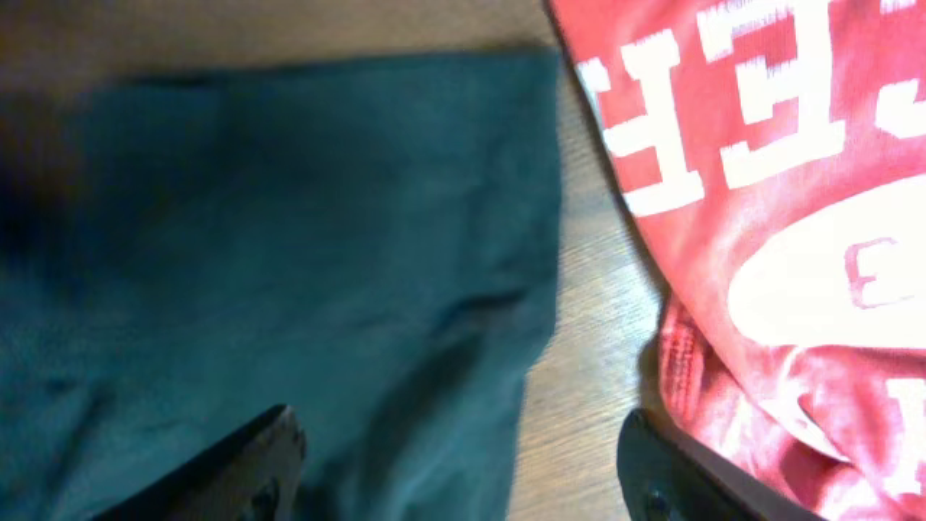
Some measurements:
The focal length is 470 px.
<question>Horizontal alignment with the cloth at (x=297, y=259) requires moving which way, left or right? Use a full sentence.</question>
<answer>Measured against the claw, the cloth at (x=297, y=259) lies left.</answer>
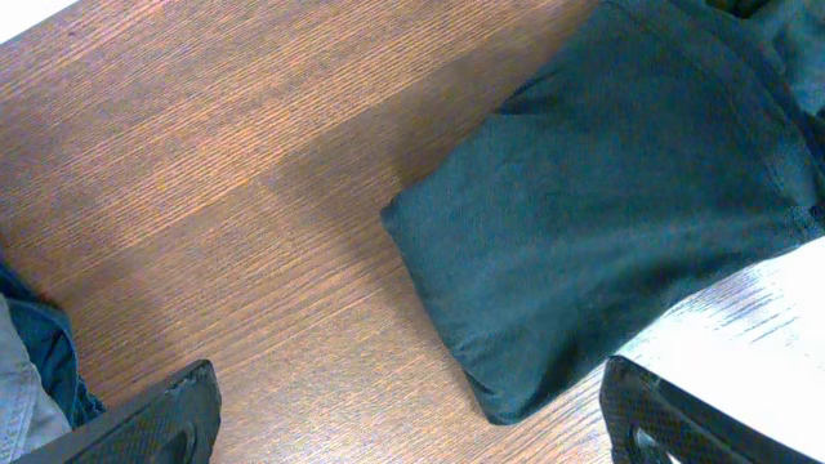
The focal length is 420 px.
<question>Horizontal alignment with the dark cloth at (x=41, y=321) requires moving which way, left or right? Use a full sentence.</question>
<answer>Measured against the claw, the dark cloth at (x=41, y=321) lies left.</answer>
